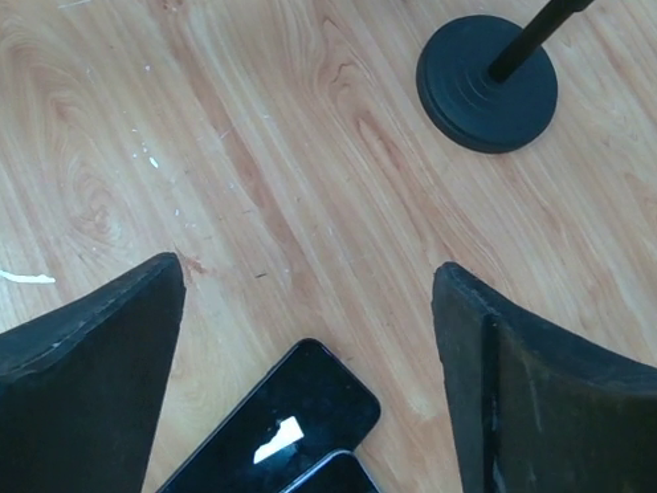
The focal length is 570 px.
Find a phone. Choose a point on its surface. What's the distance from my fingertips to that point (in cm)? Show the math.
Where the fingertips would meet: pixel (305, 269), depth ≈ 14.9 cm
Phone: pixel (307, 415), depth ≈ 35.2 cm
Ahead = object depth − fingertip depth = 35.2 − 14.9 = 20.3 cm
Right of the fingertips ≈ -0.7 cm
Down from the fingertips ≈ 11.5 cm
Total distance = √(ahead² + right² + down²) = √(20.3² + (-0.7)² + 11.5²) = 23.3 cm
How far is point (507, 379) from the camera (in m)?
0.089
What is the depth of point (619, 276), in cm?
42.6
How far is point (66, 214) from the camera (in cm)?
36.6
